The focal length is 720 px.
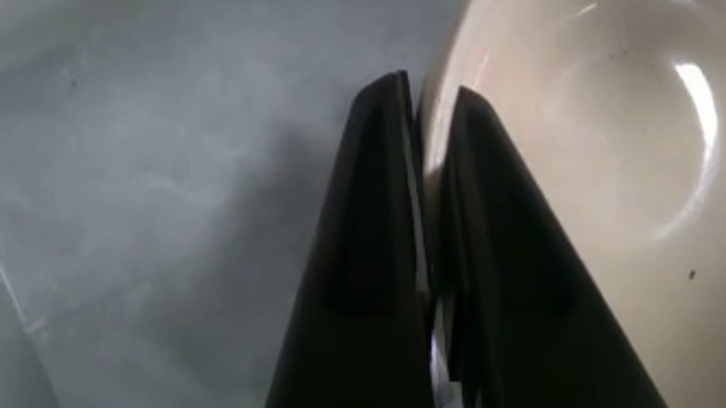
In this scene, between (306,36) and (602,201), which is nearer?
(602,201)

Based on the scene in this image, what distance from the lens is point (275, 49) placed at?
0.71 metres

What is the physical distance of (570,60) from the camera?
163 mm

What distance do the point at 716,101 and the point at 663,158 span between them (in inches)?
0.73

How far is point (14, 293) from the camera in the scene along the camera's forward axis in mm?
720

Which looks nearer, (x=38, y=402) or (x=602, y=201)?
(x=602, y=201)

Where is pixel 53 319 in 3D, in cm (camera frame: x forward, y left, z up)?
(72.4, 30.9, -11.4)

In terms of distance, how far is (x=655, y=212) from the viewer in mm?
173

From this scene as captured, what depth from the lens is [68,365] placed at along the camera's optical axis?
72.9 cm

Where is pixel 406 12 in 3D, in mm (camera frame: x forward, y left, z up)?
(717, -45, 198)

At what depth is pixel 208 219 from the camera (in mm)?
723

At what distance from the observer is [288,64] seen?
716 millimetres

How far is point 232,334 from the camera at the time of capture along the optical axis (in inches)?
28.85

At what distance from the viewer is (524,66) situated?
15.7 cm

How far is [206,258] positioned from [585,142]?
1.972 feet

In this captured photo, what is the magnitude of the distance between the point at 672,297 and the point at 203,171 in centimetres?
59.8

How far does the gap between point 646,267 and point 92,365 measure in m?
0.67

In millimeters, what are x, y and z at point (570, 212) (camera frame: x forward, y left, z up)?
(169, -49, -2)

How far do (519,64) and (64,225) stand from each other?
2.147 feet

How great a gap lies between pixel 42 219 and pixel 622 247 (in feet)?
2.18

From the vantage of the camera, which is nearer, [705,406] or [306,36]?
[705,406]
